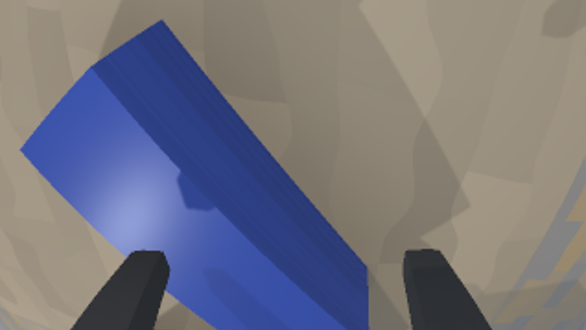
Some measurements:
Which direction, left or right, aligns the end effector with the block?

Left

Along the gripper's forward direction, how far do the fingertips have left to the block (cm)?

Approximately 1.0 centimetres

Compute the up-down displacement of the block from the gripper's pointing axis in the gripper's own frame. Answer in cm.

0.9 centimetres up

